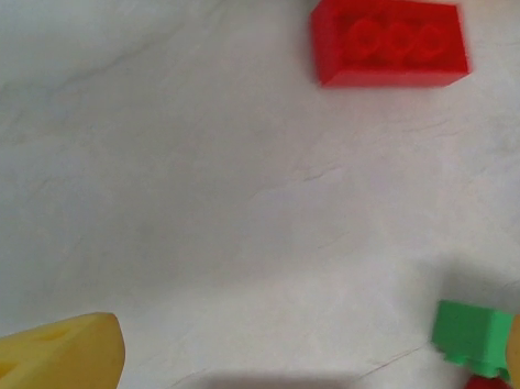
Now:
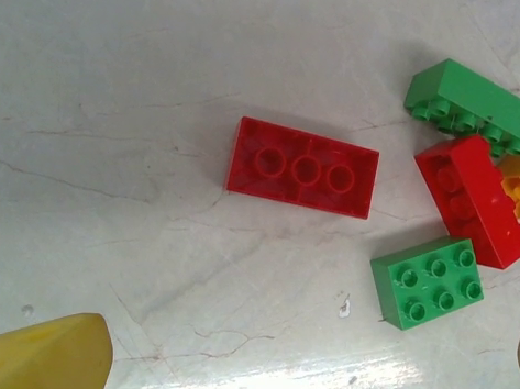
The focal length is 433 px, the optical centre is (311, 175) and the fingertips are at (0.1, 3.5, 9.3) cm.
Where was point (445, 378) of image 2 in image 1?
out of view
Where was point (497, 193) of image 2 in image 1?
out of view
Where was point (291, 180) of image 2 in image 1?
out of view
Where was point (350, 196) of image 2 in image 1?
out of view
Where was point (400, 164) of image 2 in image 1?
out of view
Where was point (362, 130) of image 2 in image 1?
[370, 374]
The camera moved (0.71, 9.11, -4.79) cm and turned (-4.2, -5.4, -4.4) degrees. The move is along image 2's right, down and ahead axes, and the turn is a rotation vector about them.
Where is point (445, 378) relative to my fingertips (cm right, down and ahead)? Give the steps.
In image 1: out of view, so can't triangulate
Depth by eye ≈ 22.7 cm
Right of the camera ≈ 7.1 cm
Down from the camera ≈ 10.8 cm
From the fingertips = (right, down, depth) − fingertips = (7.1, 10.8, 22.7) − (0.1, 3.5, 9.3) = (7.0, 7.3, 13.4) cm
Between the fingers? no
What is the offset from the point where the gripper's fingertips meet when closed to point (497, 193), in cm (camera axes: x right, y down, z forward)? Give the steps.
In image 1: out of view, so can't triangulate
Depth by eye ≈ 20.4 cm
Right of the camera = (x − centre x) × depth ÷ focal length = (497 − 311) × 20.4 ÷ 433 = 8.8 cm
Down from the camera = (y − centre y) × depth ÷ focal length = (193 − 175) × 20.4 ÷ 433 = 0.8 cm
From the fingertips = (right, down, depth) − fingertips = (8.8, 0.8, 20.4) − (0.1, 3.5, 9.3) = (8.7, -2.7, 11.1) cm
Between the fingers? no
